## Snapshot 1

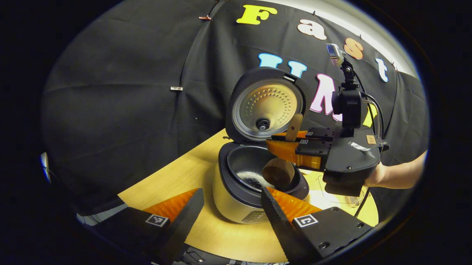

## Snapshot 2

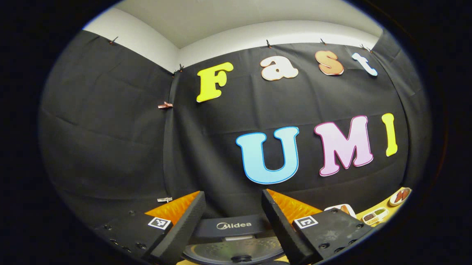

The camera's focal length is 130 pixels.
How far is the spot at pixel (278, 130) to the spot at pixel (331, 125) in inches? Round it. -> About 11 inches
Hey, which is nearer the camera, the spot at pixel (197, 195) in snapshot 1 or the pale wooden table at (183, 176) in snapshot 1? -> The spot at pixel (197, 195) in snapshot 1
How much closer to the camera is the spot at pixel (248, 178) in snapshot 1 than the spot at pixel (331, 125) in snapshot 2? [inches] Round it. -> 5 inches
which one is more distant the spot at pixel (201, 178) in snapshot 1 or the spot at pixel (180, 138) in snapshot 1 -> The spot at pixel (180, 138) in snapshot 1
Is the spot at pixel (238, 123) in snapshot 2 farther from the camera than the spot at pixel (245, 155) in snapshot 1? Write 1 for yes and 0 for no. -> 1
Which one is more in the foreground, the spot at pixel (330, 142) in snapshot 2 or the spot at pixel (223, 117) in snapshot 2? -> The spot at pixel (330, 142) in snapshot 2
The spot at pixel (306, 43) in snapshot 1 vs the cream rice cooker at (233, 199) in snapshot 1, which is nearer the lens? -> The cream rice cooker at (233, 199) in snapshot 1
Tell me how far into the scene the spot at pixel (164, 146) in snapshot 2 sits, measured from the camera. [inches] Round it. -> About 30 inches
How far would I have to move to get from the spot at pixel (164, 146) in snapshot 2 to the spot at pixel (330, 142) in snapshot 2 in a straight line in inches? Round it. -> About 37 inches
